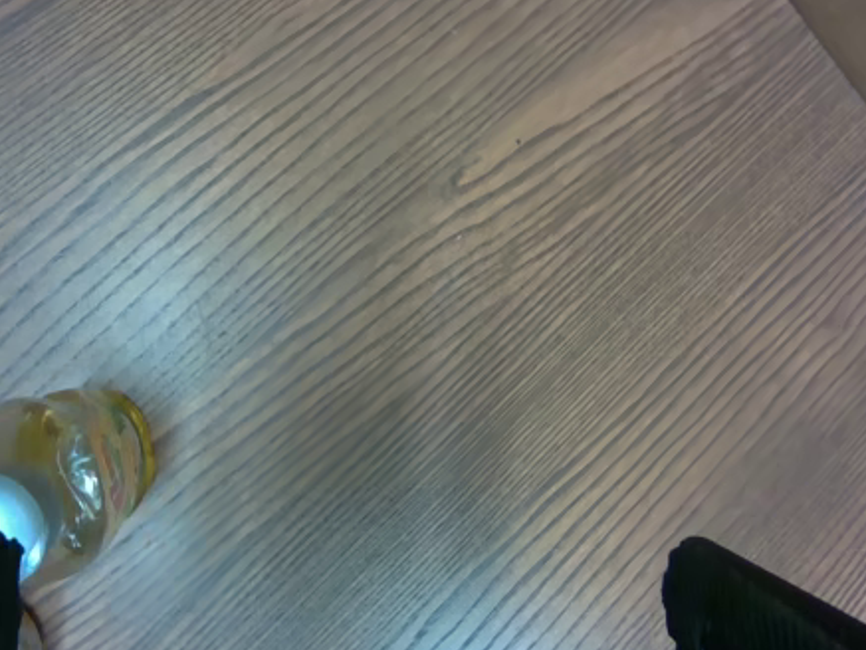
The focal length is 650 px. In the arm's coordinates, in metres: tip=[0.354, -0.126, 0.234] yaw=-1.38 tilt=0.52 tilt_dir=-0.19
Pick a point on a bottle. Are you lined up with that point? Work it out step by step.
Bottle: at (50, 462)
Going straight down, the gripper lands at: (263, 424)
Gap right in the image ≈ -0.070 m
Gap up in the image ≈ 0.000 m
Image right, in the arm's axes = (cos(yaw), sin(yaw)) = (cos(-1.38), sin(-1.38)) = (0.190, -0.982)
Image up, in the arm's axes = (-sin(yaw), cos(yaw)) = (0.982, 0.190)
Move = gap right × image right + gap up × image up = -0.070 × (0.190, -0.982) + 0.000 × (0.982, 0.190) = (-0.013, 0.069) m
New position = tip + move = (0.354, -0.126) + (-0.013, 0.069) = (0.341, -0.057) m
Length of the move = √((-0.013)² + 0.069²) = 0.070 m
Lined up (within 0.02 m)? 0.070 ≥ 0.02, so no
